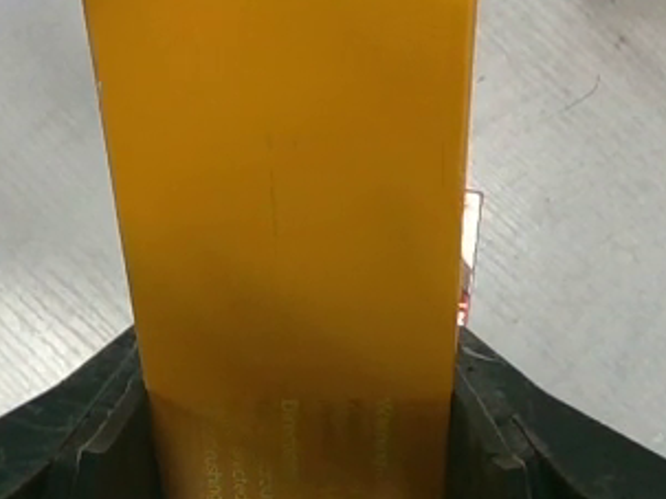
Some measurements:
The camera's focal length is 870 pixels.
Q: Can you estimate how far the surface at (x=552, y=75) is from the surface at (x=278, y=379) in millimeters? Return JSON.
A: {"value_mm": 244}
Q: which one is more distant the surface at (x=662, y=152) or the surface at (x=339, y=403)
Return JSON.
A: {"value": "surface at (x=662, y=152)"}
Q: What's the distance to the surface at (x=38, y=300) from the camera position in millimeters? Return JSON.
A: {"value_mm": 319}
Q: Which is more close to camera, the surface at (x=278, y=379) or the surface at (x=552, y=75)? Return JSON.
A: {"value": "surface at (x=278, y=379)"}
